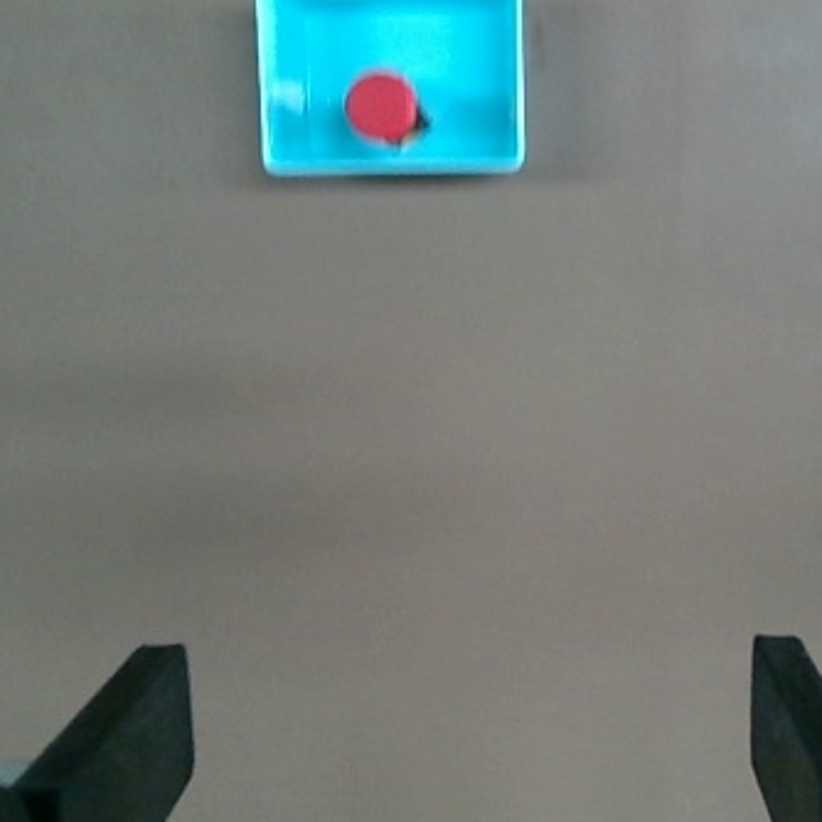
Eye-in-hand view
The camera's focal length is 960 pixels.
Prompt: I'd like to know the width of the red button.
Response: roughly 1.5 inches

